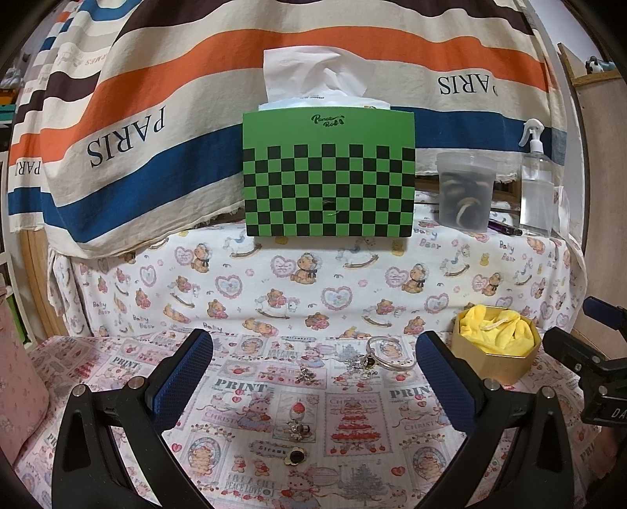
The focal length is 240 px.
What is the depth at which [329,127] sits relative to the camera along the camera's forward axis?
0.20 metres

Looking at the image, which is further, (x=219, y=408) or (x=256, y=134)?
(x=256, y=134)

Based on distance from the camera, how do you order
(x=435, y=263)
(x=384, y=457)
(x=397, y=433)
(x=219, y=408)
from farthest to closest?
1. (x=435, y=263)
2. (x=219, y=408)
3. (x=397, y=433)
4. (x=384, y=457)

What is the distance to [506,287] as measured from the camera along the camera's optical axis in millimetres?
265

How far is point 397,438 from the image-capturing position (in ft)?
0.49

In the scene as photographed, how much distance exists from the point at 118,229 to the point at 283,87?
287mm

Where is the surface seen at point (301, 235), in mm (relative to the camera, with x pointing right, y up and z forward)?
(-11, 27, 242)

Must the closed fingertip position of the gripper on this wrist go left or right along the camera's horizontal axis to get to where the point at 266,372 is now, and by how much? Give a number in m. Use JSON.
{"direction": "left", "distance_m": 0.048}

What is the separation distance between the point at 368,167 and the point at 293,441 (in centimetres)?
25.1

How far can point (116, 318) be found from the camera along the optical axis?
1.063 ft

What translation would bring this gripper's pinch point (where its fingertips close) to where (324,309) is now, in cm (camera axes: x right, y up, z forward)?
(1.5, -2.3, 15.4)

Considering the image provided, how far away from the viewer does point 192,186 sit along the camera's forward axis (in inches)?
10.33

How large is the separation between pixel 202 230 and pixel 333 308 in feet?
0.62

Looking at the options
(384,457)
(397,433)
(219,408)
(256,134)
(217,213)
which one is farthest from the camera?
(217,213)

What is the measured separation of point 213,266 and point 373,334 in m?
0.22

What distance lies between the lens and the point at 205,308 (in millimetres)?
296

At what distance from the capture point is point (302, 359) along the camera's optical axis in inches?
10.21

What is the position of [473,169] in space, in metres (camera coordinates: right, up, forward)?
(0.203, 0.116, 0.237)

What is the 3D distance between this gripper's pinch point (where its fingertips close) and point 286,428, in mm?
112

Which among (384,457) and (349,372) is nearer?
(384,457)

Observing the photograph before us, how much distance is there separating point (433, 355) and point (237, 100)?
0.32m

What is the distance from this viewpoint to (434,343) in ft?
0.29

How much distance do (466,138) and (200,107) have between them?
38.6 cm

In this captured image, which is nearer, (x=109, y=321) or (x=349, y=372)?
(x=349, y=372)

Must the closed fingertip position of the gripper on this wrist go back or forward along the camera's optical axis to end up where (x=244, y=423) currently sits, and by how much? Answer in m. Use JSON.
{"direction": "forward", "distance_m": 0.035}

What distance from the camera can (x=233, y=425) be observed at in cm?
16.2

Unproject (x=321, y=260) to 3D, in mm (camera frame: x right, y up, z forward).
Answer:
(10, 1, 269)
